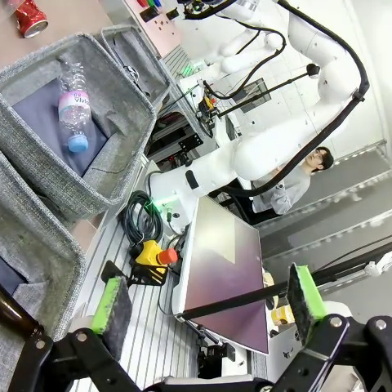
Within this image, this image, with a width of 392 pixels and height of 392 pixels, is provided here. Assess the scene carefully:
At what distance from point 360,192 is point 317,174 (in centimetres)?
74.0

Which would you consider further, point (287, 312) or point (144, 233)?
point (287, 312)

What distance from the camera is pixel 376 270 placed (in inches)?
47.75

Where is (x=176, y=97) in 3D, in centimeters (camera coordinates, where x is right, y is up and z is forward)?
(-12.4, 60.9, 176.0)

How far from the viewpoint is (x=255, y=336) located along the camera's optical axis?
2.820 ft

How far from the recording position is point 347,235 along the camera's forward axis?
2.958 meters

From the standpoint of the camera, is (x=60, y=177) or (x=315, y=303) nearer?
(x=315, y=303)

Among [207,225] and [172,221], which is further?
[207,225]

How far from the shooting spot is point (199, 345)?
818mm

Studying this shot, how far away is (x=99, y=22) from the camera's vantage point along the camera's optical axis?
752 millimetres

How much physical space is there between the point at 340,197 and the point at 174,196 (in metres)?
3.103

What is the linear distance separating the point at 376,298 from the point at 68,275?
120.23 inches

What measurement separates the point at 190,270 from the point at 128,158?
0.502 metres

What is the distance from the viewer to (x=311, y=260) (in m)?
3.020

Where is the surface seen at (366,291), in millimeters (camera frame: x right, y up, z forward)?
(1746, -978, 2572)

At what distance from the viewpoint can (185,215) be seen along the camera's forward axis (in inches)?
37.56

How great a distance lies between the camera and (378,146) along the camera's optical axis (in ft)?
11.553
